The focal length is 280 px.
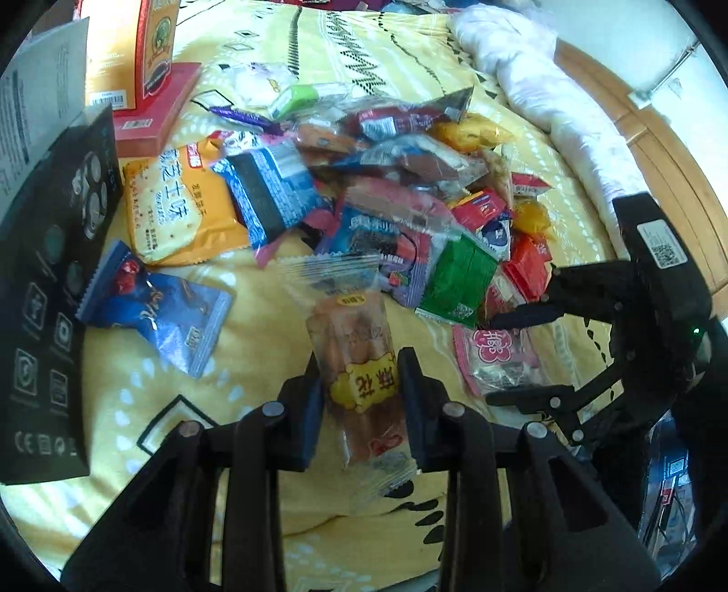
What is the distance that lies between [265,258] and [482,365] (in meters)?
0.164

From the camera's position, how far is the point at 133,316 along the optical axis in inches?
4.38

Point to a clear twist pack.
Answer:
[360,364]

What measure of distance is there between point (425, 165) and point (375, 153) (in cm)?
3.8

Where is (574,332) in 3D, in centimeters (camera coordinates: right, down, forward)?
(25.9, 5.1, 25.9)

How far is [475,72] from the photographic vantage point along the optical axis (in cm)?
64.1

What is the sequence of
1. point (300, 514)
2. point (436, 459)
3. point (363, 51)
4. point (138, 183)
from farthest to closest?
point (363, 51)
point (138, 183)
point (300, 514)
point (436, 459)

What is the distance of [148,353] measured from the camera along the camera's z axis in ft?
0.350

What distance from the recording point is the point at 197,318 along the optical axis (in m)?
0.127

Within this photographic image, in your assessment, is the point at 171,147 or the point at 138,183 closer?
the point at 138,183

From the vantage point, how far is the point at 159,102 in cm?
16.0

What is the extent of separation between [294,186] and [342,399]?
0.446 feet

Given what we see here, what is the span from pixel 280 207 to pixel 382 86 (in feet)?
1.173

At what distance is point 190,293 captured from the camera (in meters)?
0.132

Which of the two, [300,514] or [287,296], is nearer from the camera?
[300,514]

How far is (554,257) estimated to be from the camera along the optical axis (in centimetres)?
33.5

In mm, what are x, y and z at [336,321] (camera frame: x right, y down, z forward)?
(-9, 13, 114)

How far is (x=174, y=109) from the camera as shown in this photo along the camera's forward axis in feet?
0.555
